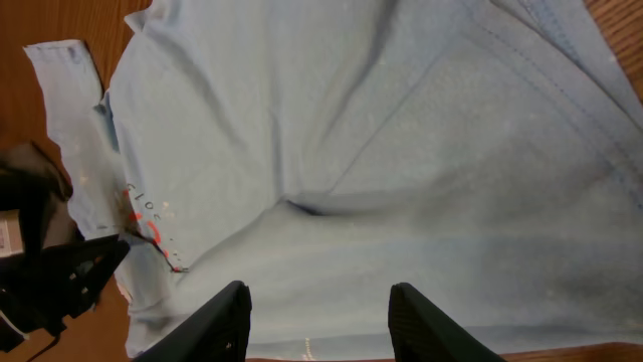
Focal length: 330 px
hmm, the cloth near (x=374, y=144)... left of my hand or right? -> Right.
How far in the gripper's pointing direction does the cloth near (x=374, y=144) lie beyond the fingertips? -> About 11.7 cm.
